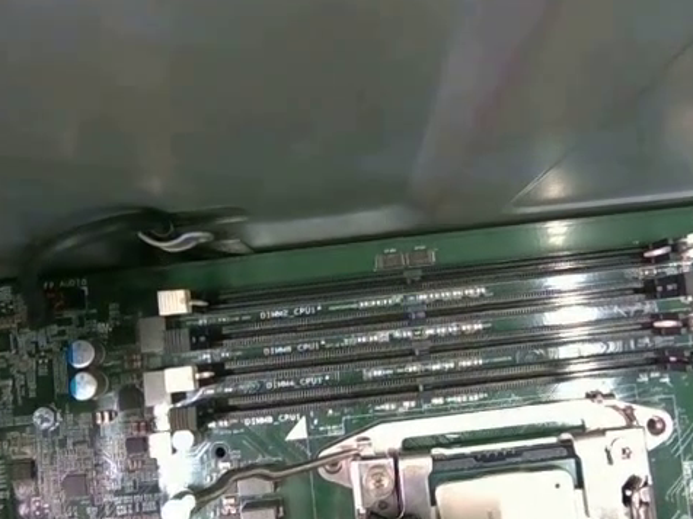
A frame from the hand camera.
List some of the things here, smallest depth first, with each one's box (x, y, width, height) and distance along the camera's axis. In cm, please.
1. black cable: [17, 208, 158, 121]; 13.3 cm
2. silver cylindrical capacitor: [172, 429, 25, 23]; 15.9 cm
3. silver cylindrical capacitor: [67, 339, 38, 30]; 16.0 cm
4. silver cylindrical capacitor: [70, 371, 39, 30]; 16.0 cm
5. black memory slot: [213, 247, 432, 60]; 16.5 cm
6. black memory slot: [199, 350, 463, 64]; 16.6 cm
7. black memory slot: [207, 321, 454, 74]; 16.6 cm

